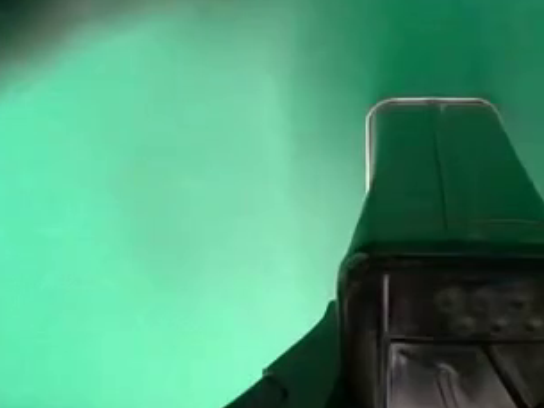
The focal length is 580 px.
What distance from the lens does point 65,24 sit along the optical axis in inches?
6.10

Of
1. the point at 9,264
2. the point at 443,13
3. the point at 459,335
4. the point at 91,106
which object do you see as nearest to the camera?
the point at 459,335

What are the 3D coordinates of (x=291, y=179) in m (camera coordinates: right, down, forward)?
(0.006, -0.007, 0.166)

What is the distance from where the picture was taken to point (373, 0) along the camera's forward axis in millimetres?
141

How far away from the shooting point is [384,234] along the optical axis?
0.07 m

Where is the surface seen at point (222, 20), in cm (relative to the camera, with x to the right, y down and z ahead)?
(-1.1, -4.5, 14.9)

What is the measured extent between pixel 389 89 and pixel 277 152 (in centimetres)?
3.5

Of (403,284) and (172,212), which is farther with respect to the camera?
(172,212)

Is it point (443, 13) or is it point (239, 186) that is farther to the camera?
point (239, 186)

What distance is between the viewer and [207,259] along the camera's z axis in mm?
181

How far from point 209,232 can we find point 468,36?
3.61 inches

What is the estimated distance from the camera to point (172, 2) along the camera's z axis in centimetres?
14.9

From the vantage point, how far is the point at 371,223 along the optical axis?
7.7 centimetres

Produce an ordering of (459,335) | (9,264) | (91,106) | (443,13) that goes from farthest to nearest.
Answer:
(9,264)
(91,106)
(443,13)
(459,335)

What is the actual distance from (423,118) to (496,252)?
72mm

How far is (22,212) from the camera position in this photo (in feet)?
0.60

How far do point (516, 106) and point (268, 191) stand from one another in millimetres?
73

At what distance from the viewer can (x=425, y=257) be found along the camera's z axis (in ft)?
0.21

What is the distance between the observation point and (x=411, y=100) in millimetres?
149

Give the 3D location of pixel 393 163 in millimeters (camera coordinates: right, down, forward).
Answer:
(22, -7, 101)

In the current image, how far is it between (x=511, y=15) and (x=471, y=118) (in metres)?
0.03

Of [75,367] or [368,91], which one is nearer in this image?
[368,91]

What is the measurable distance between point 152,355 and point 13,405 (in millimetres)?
56
